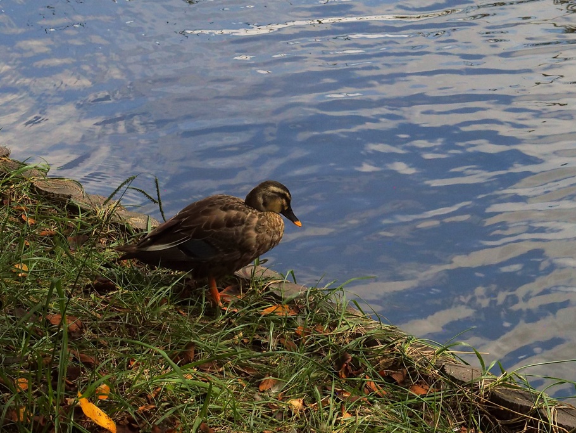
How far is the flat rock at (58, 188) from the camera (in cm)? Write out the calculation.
Endpoints: (32, 184), (84, 193)
Physical size ≈ 38.2 cm
Size in the image = √((84 - 32)² + (193 - 184)²) = 53 px
Focal length ≈ 680 px
Distance = focal length × physical size / size in the image = 680 × 38.2 / 53 = 490.1 cm
